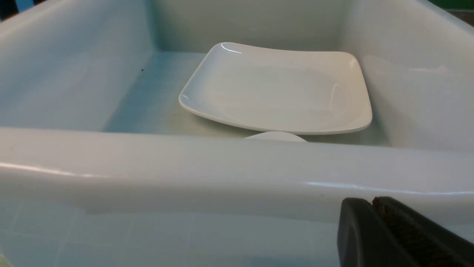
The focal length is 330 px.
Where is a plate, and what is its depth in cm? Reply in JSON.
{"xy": [260, 89], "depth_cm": 45.8}
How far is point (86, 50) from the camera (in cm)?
35.6
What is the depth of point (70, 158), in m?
0.126
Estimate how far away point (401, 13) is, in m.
0.397
